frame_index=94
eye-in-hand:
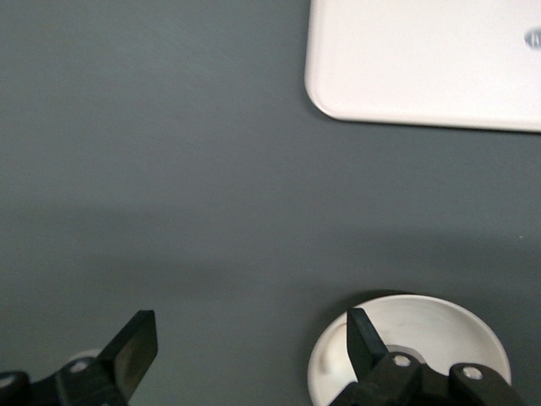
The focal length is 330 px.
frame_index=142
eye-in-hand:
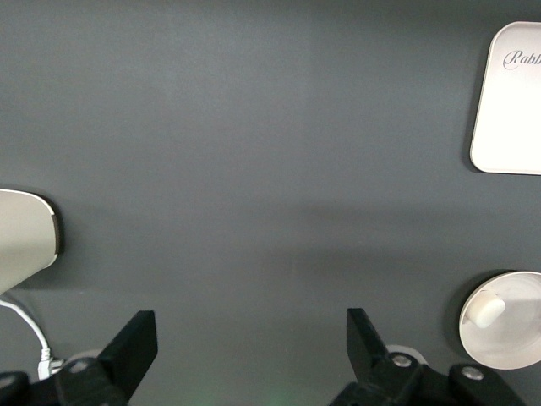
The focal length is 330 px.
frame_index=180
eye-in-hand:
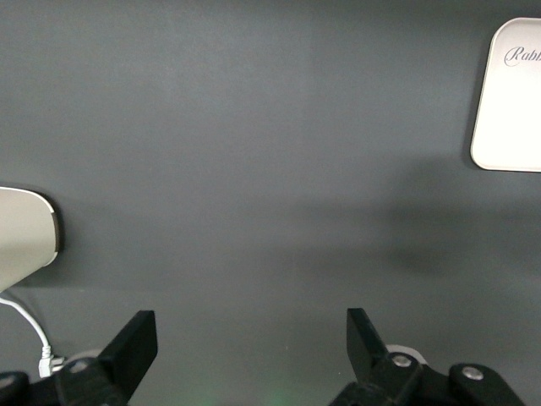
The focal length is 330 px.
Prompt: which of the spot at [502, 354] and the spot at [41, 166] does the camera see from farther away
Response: The spot at [502, 354]

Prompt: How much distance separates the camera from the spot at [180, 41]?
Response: 48.6 cm

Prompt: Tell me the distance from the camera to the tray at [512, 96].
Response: 50.4 cm

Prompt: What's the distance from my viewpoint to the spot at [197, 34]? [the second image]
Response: 48.5 cm

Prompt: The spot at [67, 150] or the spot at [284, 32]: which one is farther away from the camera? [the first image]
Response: The spot at [67, 150]

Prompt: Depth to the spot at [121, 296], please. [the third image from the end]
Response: 39.8 cm

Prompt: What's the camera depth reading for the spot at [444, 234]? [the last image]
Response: 56.3 cm

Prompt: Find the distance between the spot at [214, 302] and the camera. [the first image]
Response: 38.2 cm

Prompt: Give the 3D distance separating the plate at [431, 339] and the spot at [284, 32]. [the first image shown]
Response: 35.3 cm

